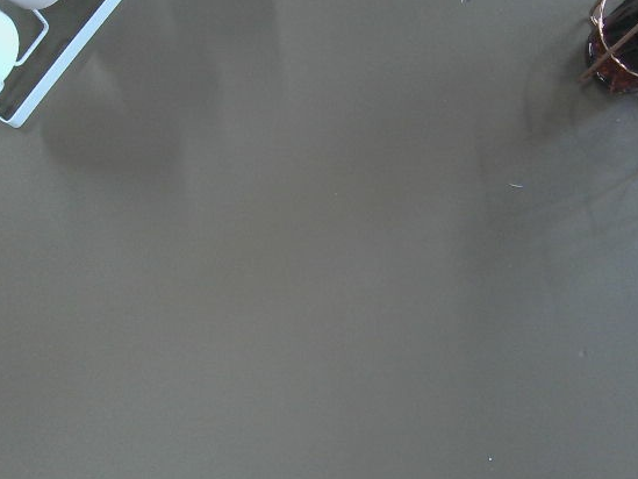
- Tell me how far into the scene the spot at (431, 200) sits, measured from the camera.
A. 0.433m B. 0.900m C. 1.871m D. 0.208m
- A
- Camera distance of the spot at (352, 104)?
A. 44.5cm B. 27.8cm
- A
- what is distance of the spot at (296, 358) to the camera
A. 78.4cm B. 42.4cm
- B
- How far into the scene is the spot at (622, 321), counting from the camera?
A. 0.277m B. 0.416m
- B
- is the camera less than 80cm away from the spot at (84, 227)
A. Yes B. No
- A
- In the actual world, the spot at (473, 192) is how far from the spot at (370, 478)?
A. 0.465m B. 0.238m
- B
